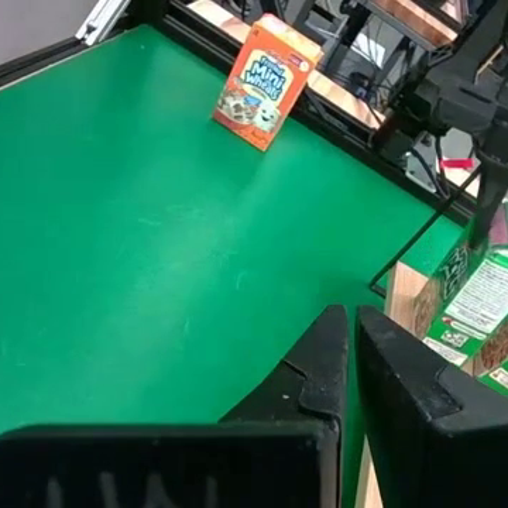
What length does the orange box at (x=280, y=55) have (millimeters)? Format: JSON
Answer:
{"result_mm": 124}
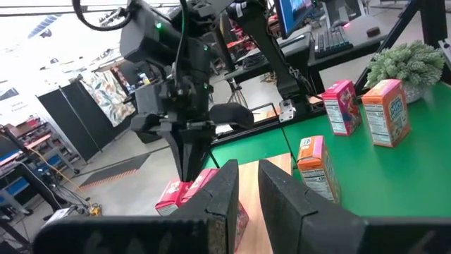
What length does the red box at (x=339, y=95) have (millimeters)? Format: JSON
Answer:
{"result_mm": 135}
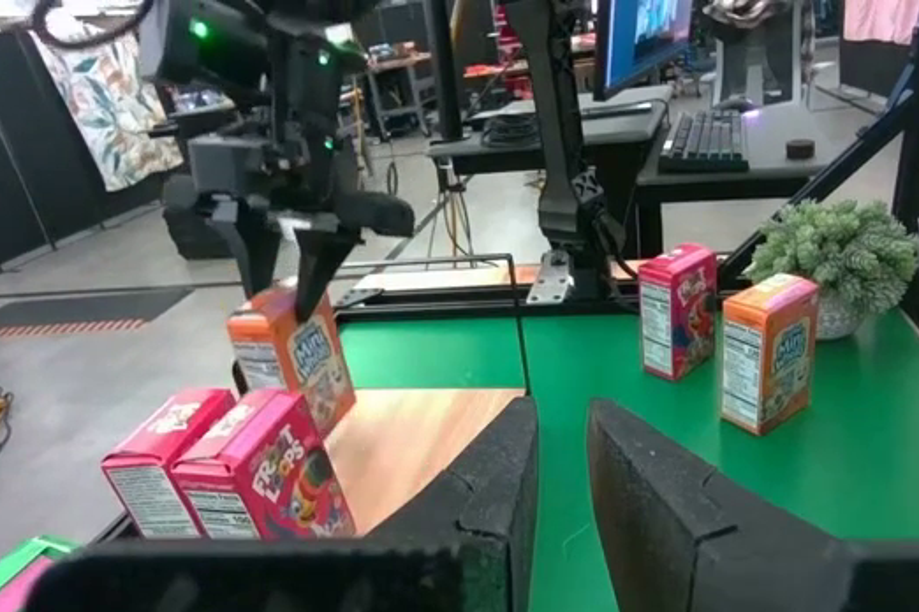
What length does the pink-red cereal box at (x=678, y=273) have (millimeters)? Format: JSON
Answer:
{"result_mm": 134}
